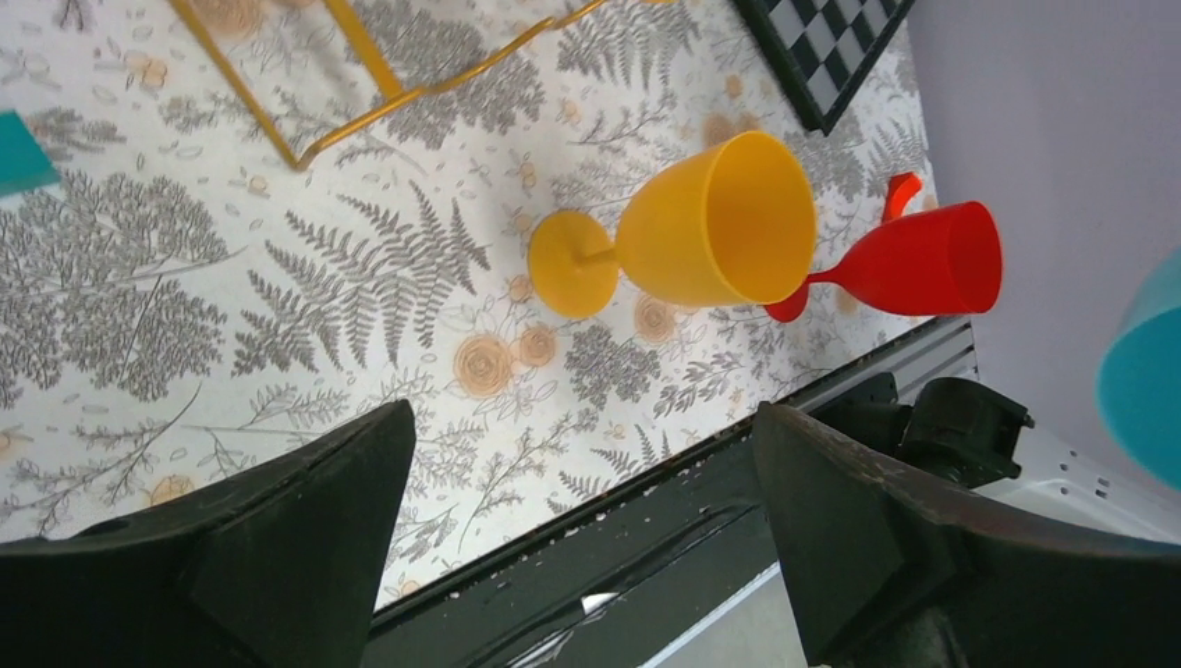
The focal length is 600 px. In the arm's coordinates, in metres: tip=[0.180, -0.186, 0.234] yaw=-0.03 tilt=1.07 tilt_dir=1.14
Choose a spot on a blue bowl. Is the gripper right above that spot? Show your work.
Blue bowl: pixel (1142, 361)
Spot straight below the gripper: (352, 396)
Gap right in the picture ≈ 0.171 m
Gap up in the picture ≈ 0.015 m
Picture right, in the arm's axes = (cos(yaw), sin(yaw)) = (cos(-0.03), sin(-0.03)) = (1.000, -0.030)
Picture up, in the arm's axes = (-sin(yaw), cos(yaw)) = (0.030, 1.000)
Move = gap right × picture right + gap up × picture up = 0.171 × (1.000, -0.030) + 0.015 × (0.030, 1.000) = (0.171, 0.010) m
Target = tip + move = (0.180, -0.186) + (0.171, 0.010) = (0.351, -0.176) m
Distance to move = √(0.171² + 0.010²) = 0.171 m
Lined up (within 0.02 m)? 0.171 ≥ 0.02, so no
